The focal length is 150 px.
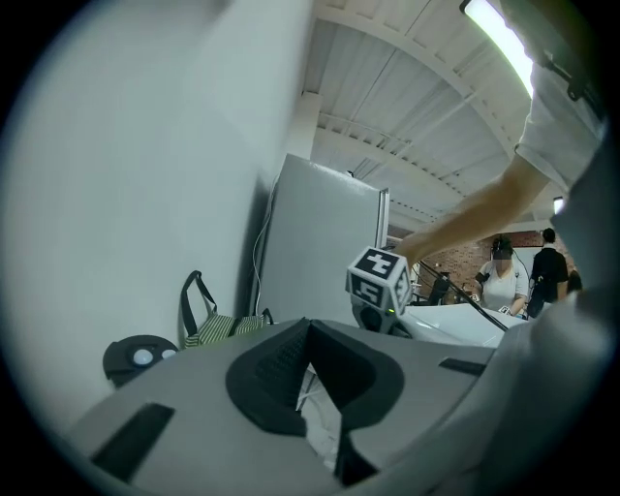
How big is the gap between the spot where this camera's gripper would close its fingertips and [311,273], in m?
0.522

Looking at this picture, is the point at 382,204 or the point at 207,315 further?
the point at 382,204

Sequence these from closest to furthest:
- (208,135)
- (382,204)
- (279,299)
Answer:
(208,135), (279,299), (382,204)

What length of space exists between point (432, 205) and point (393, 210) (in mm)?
1213

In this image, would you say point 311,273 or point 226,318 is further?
point 311,273

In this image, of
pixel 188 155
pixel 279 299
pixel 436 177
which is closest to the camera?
pixel 188 155

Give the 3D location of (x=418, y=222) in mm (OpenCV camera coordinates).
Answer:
(3814, -760, 4420)

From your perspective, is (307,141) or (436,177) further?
(436,177)

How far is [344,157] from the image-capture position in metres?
2.657

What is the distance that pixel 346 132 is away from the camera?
198.3 centimetres

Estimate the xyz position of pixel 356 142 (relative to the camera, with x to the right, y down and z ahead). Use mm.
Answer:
(778, -1709, 2109)

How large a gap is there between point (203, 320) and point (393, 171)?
358.6cm

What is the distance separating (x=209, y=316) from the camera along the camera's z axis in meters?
0.348

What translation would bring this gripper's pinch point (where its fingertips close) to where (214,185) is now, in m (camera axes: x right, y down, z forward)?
(-0.243, -0.198, 0.198)

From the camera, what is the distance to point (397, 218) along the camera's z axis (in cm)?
437.4

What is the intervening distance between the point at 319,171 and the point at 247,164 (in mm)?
319

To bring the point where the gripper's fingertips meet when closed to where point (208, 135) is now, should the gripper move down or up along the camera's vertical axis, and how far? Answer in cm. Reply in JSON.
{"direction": "up", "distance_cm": 27.9}

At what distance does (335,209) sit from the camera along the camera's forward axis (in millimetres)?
662

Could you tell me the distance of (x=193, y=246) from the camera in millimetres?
266

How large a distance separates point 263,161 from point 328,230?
497 millimetres

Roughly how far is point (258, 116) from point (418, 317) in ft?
2.668

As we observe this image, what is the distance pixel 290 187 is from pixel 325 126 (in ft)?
7.069

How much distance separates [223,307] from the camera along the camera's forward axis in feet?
1.504

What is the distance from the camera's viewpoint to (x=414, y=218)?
4.401m

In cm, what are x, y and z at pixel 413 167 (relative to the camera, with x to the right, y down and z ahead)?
(199.4, -148.6, 227.0)

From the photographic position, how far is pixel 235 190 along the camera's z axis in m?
0.441

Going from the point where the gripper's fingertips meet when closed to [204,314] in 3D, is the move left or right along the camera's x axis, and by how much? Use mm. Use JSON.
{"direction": "left", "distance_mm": 295}
